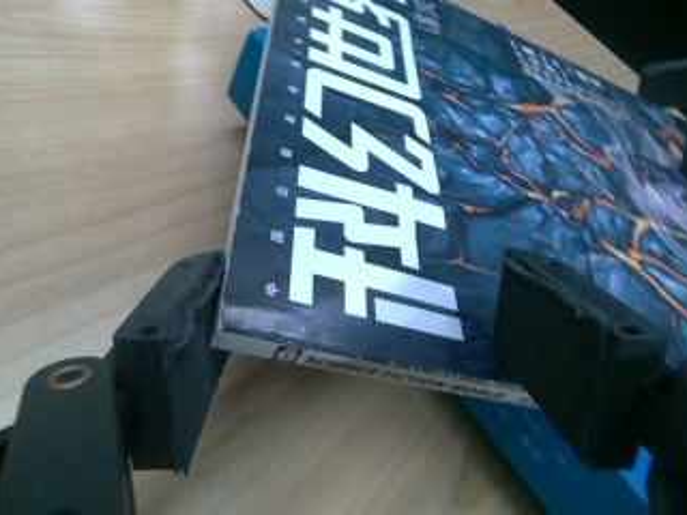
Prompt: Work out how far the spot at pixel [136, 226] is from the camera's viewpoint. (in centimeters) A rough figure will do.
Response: 15 centimeters.

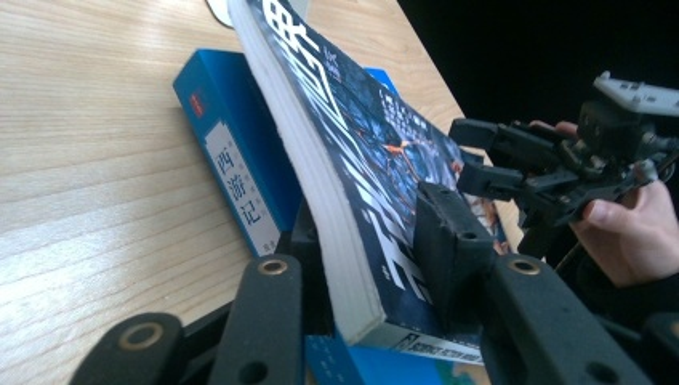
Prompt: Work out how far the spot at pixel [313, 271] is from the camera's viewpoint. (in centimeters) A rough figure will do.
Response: 8 centimeters.

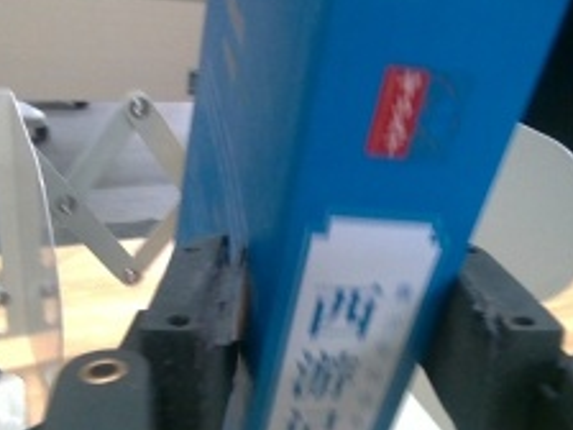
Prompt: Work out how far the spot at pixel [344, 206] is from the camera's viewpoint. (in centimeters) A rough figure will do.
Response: 8 centimeters.

